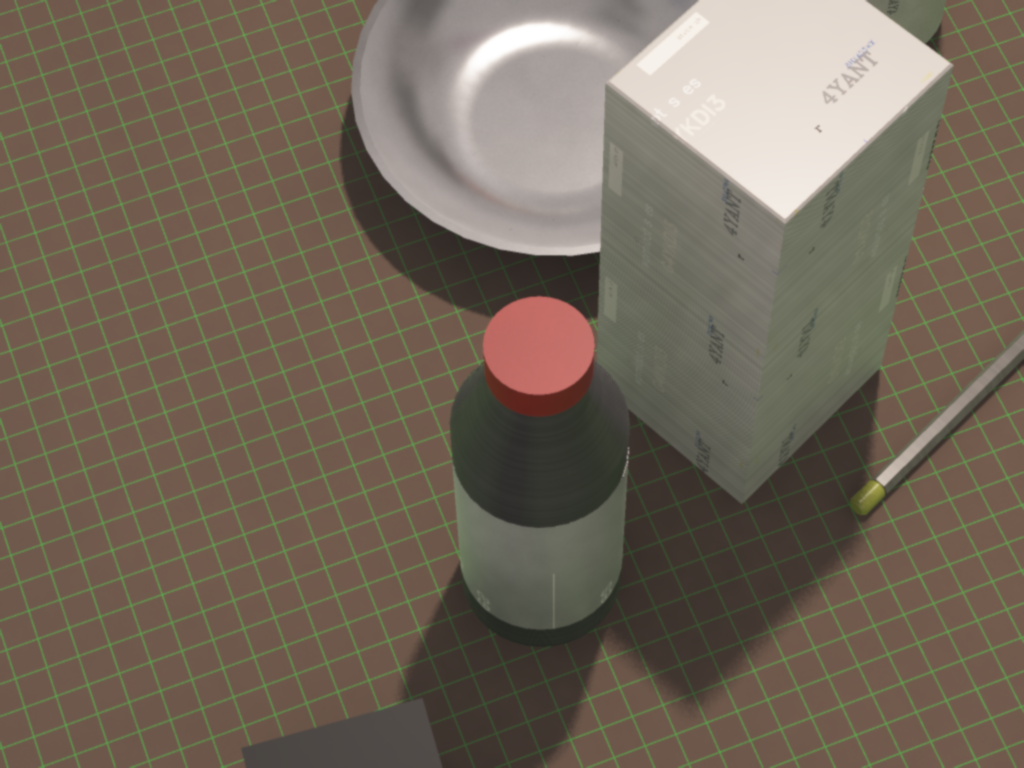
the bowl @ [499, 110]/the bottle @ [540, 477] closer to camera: bottle
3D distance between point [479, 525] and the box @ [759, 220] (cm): 13
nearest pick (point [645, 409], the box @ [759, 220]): box @ [759, 220]
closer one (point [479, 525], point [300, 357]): point [479, 525]
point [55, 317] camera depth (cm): 87
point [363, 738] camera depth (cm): 74
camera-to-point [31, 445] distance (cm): 85
